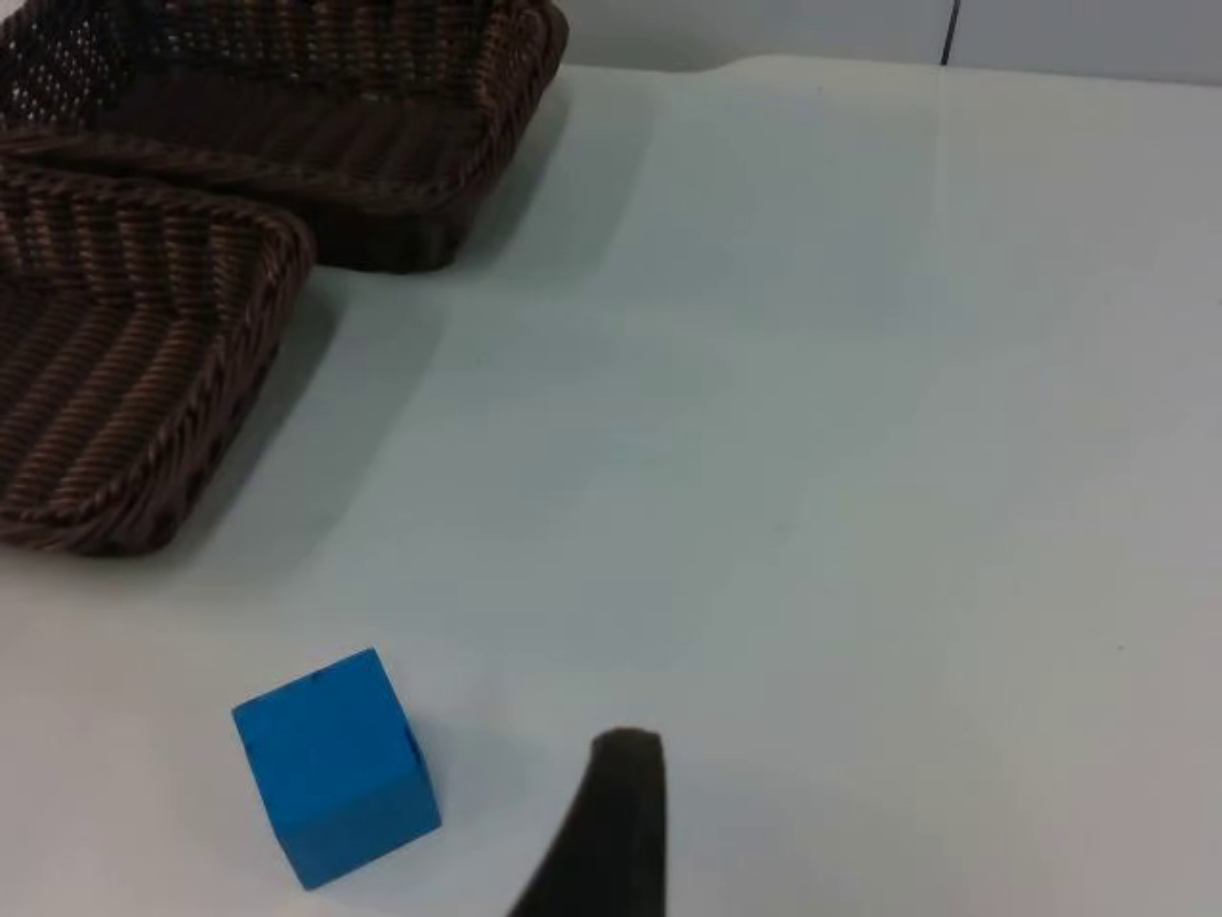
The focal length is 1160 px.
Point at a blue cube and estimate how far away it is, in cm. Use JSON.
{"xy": [333, 753], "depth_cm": 37.3}
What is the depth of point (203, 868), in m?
0.398
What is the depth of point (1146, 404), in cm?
53.0
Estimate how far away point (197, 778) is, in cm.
41.9
